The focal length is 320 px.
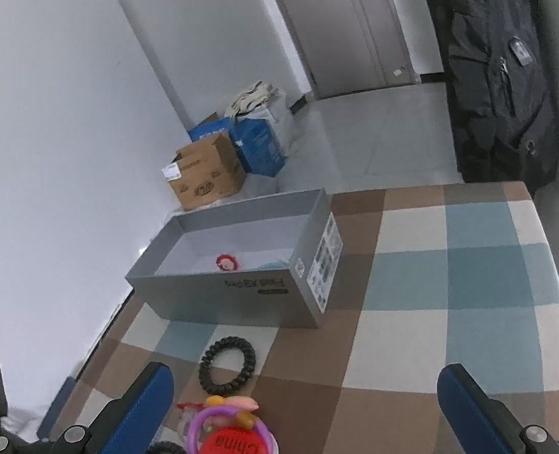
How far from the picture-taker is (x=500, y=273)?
7.30 inches

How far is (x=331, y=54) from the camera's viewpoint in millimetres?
2189

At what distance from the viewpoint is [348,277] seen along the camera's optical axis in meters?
0.25

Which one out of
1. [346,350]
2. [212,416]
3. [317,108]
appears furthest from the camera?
[317,108]

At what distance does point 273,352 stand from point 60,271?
97.9 cm

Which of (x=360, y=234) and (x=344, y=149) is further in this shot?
(x=344, y=149)

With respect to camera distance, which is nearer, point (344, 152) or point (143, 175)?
point (143, 175)

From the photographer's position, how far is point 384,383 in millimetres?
163

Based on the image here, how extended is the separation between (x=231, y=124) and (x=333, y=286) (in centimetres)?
117.2

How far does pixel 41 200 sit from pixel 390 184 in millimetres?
1209

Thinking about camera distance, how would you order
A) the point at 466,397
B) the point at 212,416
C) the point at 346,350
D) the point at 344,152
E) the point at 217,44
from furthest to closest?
the point at 217,44 > the point at 344,152 > the point at 346,350 > the point at 212,416 > the point at 466,397

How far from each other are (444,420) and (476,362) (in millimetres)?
41

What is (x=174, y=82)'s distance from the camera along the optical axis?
1.34 meters

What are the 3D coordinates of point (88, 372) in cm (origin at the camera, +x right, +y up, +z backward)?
(-21.8, -15.1, -27.9)

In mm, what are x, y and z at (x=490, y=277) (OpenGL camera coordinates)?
(150, -32, -187)

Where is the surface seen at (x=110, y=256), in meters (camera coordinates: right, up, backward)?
(-0.623, -0.086, -1.041)

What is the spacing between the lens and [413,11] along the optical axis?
170.5 centimetres

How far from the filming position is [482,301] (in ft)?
0.58

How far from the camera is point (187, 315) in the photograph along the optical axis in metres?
0.28

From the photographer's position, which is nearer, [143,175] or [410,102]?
[143,175]

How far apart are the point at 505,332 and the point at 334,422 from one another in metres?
0.12

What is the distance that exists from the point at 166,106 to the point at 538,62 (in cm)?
134.5

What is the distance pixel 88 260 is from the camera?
0.97 metres
